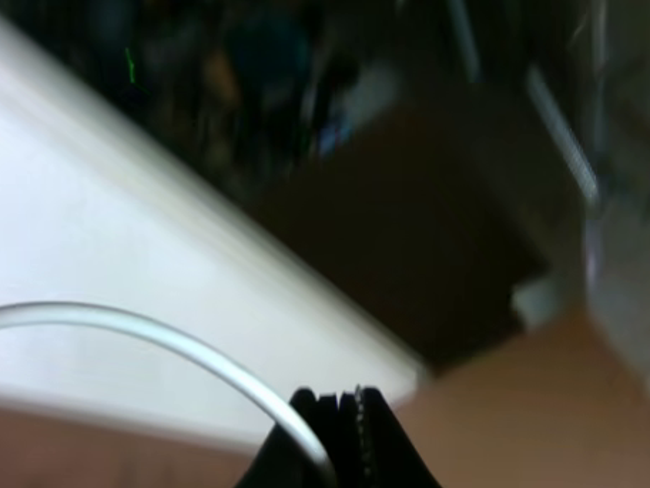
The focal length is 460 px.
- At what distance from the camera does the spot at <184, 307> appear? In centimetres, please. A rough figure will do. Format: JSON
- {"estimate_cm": 58}
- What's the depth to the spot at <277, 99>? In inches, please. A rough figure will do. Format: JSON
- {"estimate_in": 92}
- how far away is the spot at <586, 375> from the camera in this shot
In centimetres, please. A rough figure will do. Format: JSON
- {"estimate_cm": 94}
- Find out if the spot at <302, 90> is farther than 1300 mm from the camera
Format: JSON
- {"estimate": true}
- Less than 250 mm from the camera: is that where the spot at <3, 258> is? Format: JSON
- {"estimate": false}
